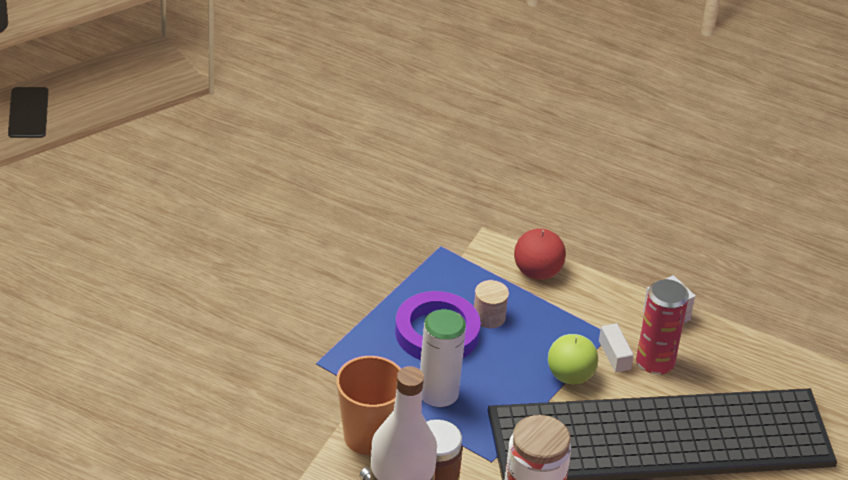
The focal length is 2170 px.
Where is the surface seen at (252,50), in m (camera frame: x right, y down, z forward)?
(-0.356, -0.394, 4.503)

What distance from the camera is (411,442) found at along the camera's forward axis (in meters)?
2.485

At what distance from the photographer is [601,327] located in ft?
9.539

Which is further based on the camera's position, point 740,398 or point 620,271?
point 620,271

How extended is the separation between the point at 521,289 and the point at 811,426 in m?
0.445

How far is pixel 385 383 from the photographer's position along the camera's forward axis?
108.43 inches

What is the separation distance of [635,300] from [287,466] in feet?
2.976

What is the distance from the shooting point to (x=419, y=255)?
13.375 feet

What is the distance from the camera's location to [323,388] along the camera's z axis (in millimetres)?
3810

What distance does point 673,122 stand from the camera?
4415 millimetres

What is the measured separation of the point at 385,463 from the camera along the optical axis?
2499 millimetres

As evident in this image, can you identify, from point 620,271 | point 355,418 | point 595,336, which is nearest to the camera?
point 355,418

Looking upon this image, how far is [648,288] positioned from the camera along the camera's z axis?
2945mm

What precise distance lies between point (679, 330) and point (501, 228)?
1.326 metres

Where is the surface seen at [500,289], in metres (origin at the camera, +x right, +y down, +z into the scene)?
(0.103, 0.067, 2.922)

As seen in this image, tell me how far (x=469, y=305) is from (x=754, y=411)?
0.406 meters

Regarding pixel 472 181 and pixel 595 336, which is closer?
pixel 595 336

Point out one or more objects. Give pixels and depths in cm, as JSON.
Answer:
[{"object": "cylinder", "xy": [491, 303], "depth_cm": 290.1}]
